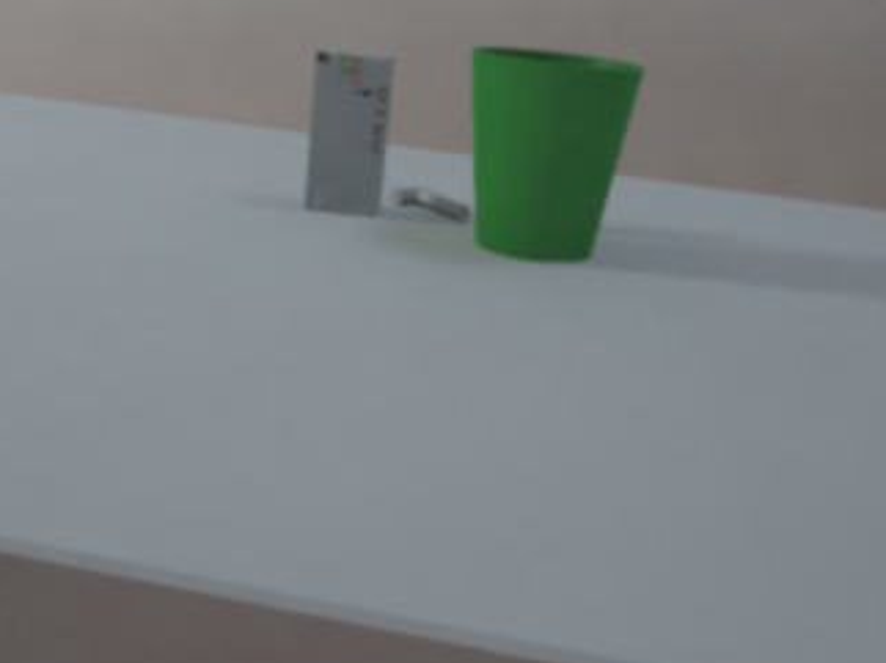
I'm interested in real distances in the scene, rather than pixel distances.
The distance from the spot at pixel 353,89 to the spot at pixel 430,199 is 0.07 m.
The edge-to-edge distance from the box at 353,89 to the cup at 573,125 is 0.04 m.
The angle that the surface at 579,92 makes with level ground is 82°.
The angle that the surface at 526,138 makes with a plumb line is 8°.
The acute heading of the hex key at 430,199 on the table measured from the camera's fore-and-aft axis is 39°.
